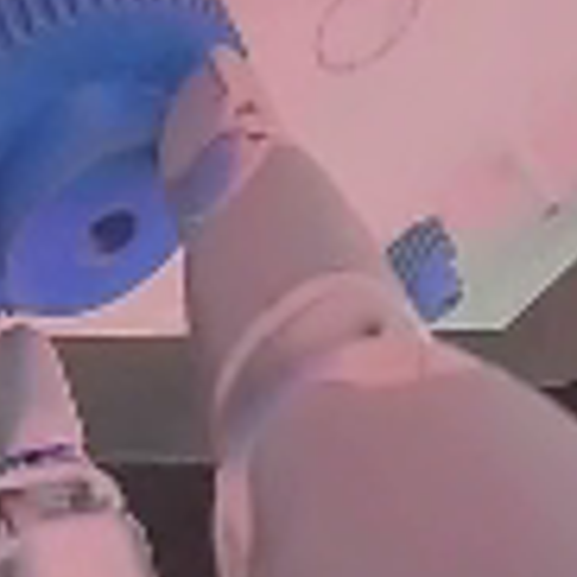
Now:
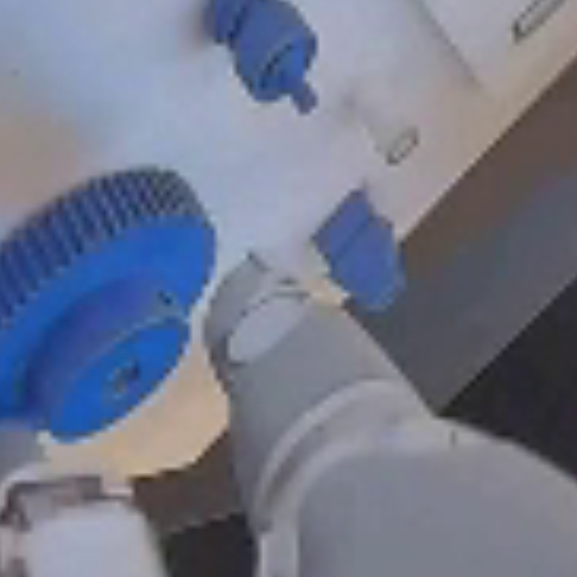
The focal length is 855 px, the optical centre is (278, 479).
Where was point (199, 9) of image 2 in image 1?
out of view
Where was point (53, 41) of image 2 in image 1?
out of view
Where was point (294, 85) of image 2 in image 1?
out of view
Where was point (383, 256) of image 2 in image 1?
out of view
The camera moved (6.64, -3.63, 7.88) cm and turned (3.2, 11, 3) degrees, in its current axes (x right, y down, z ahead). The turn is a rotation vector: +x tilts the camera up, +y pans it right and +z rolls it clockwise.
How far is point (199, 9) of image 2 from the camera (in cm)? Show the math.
In image 1: out of view, so can't triangulate
Depth: about 13.6 cm
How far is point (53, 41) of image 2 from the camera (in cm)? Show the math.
In image 1: out of view, so can't triangulate
Depth: about 12.0 cm
